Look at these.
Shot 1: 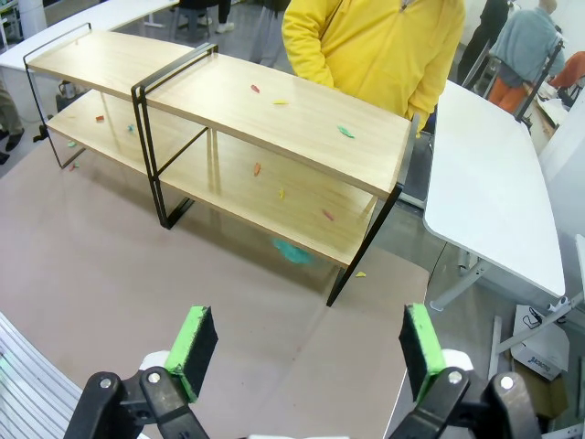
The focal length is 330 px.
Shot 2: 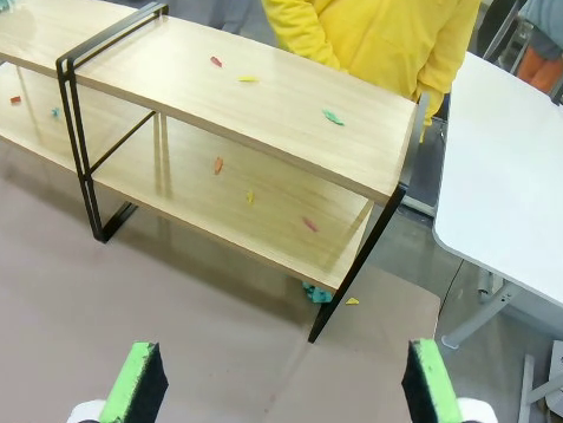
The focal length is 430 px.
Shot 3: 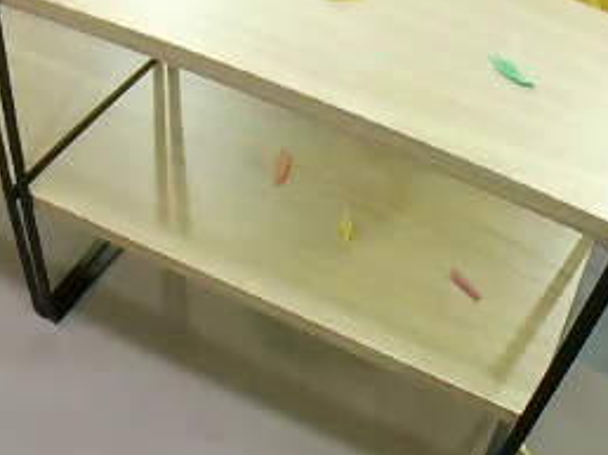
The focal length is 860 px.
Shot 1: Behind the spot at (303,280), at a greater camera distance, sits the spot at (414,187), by 120.9 centimetres.
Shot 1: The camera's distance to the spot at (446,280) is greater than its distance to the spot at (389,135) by 115.3 centimetres.
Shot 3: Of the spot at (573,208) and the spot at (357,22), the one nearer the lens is the spot at (573,208).
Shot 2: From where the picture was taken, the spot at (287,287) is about 69.9 centimetres away.
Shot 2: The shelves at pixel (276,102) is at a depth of 47.3 centimetres.
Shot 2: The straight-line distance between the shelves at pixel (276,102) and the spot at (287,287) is 33.6 centimetres.
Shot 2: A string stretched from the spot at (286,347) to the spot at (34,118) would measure 60.0 centimetres.
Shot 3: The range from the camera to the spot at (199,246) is 61.3 centimetres.
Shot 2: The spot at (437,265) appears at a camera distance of 176.3 centimetres.
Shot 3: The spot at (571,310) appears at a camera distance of 60.0 centimetres.
